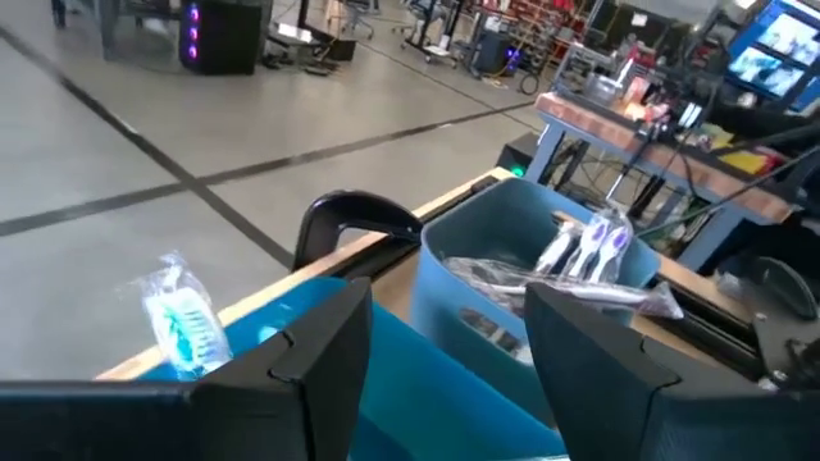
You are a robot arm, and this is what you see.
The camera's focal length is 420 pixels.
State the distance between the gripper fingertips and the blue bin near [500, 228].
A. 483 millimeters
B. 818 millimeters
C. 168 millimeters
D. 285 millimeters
D
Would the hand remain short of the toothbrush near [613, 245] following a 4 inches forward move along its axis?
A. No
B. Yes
B
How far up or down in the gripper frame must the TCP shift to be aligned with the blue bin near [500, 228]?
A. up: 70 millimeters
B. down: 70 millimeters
B
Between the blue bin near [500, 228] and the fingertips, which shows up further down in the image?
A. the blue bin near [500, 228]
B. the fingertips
B
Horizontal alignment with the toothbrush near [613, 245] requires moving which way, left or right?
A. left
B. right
B
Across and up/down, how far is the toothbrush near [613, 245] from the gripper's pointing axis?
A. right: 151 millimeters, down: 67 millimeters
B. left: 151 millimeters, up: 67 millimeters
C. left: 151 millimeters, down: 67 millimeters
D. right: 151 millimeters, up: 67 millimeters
A
